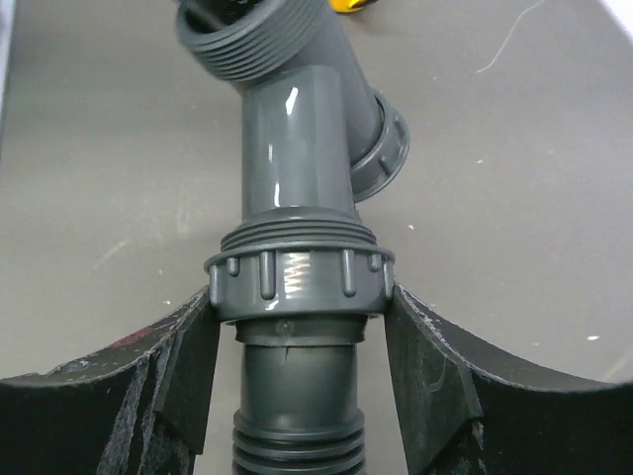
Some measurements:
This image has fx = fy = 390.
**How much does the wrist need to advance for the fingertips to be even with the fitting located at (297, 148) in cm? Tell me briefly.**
Roughly 3.1 cm ahead of the tips.

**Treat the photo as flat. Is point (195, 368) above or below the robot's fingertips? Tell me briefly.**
In the photo, point (195, 368) is below the robot's fingertips.

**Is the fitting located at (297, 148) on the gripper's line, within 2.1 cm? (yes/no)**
No

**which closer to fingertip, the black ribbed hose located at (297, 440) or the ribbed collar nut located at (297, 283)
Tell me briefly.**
Nearer: the ribbed collar nut

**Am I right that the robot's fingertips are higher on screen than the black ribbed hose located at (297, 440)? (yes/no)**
Yes.

